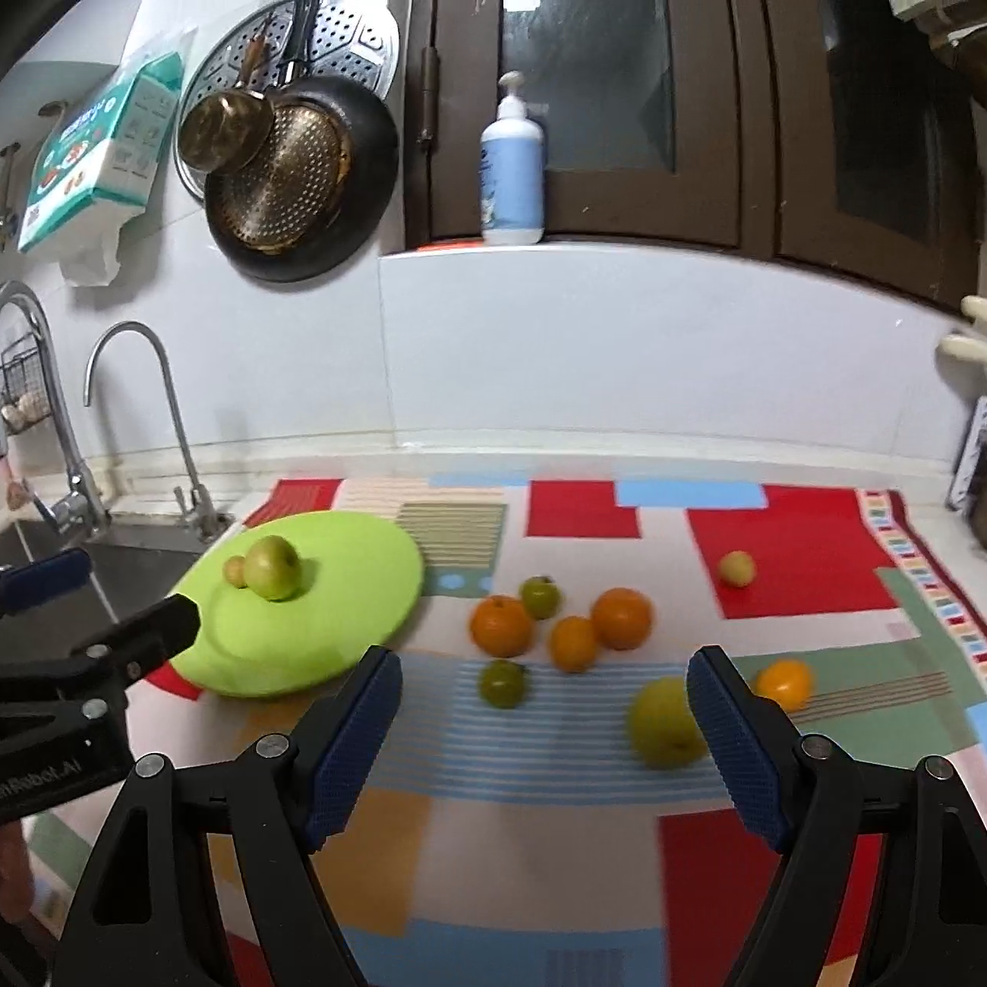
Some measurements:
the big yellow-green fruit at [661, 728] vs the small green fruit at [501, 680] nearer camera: The big yellow-green fruit
